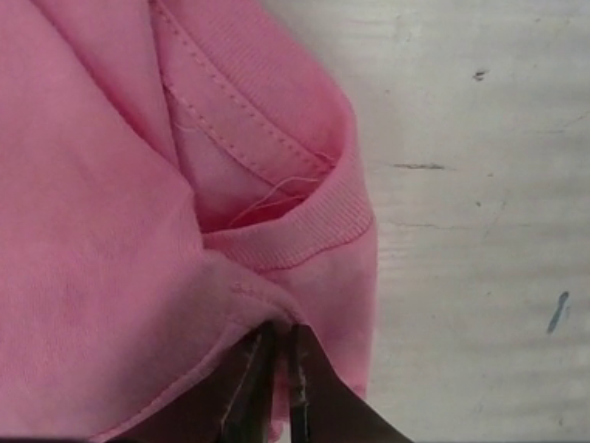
Q: Tell me the distance between the camera and the surface at <322, 301>.
A: Looks like 0.142 m.
Q: What's the front-to-back distance from the surface at <95, 58> to the surface at <583, 240>, relative to the camera?
A: The gap is 0.023 m.
Q: Report the depth value at the surface at <562, 254>.
A: 0.146 m, roughly.
